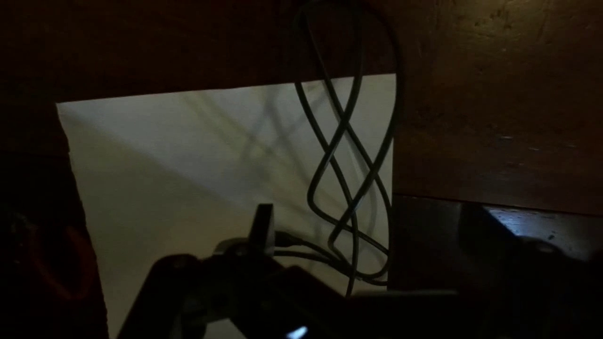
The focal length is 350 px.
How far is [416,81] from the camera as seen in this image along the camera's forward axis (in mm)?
264

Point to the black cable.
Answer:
[351,206]

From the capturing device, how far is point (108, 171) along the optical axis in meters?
0.281

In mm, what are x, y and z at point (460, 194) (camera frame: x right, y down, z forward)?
(141, 21, 310)

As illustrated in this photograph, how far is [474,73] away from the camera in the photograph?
26.4 cm

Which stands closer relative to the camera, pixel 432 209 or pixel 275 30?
pixel 275 30

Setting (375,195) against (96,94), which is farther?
(375,195)

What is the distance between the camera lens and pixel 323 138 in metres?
0.278

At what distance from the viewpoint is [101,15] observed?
0.234m

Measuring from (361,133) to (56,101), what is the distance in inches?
9.13

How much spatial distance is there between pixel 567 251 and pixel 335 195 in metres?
0.248

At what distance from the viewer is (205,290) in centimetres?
11.0

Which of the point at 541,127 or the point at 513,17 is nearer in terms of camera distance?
the point at 513,17

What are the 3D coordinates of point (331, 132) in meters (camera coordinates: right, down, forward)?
(0.023, -0.031, 0.276)

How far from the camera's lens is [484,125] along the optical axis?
0.927ft

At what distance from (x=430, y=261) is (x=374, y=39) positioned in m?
0.220

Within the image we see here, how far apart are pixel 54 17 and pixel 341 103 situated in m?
0.207

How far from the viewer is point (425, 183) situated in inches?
11.94
